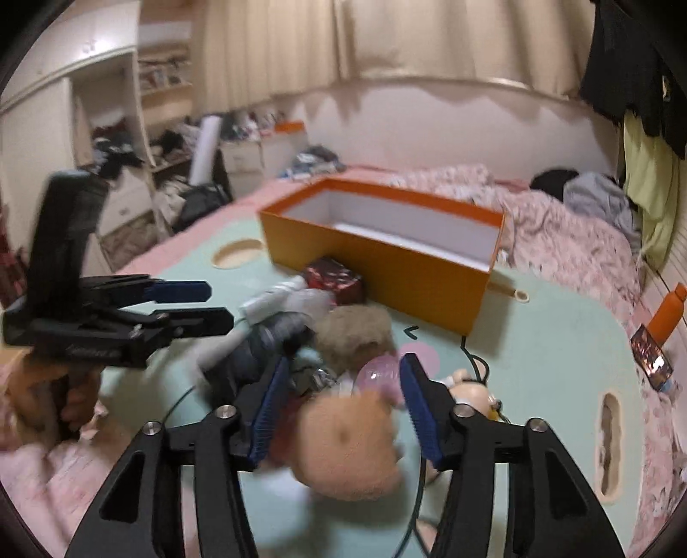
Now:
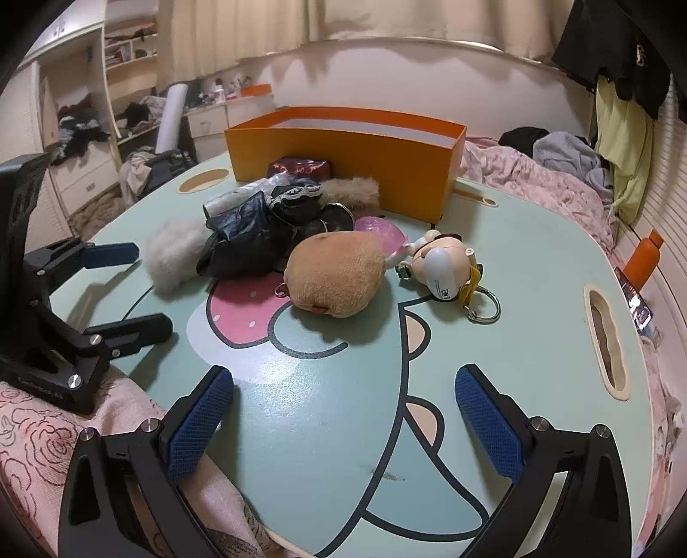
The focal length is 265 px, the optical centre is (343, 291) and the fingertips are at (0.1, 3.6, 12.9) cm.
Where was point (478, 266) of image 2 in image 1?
[498, 407]
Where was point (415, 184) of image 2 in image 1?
[449, 302]
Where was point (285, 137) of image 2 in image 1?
[320, 235]
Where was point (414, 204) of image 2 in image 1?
[447, 319]
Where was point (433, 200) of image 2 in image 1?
[464, 318]
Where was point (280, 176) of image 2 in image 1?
[313, 292]
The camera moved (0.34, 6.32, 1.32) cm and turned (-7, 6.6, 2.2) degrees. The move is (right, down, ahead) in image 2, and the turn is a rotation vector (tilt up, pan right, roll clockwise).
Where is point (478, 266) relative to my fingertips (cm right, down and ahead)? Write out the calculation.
Match in image 1: (498, 407)
Lens distortion: too large to triangulate
Estimated depth: about 14.3 cm
Right of the camera: about 8.1 cm
Down from the camera: about -1.5 cm
Offset = (right, down, depth) - fingertips = (8.1, -1.5, 14.3) - (0.1, 3.6, 12.9) = (8.0, -5.1, 1.4) cm
If I closed now, would that point be between the fingertips? no
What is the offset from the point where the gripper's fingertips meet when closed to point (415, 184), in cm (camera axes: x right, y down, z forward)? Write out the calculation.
Match in image 1: (449, 302)
Lens distortion: too large to triangulate
Estimated depth: about 18.5 cm
Right of the camera: about 5.5 cm
Down from the camera: about -8.2 cm
Offset = (right, down, depth) - fingertips = (5.5, -8.2, 18.5) - (0.1, 3.6, 12.9) = (5.4, -11.8, 5.6) cm
If I closed now, would that point be between the fingertips? no
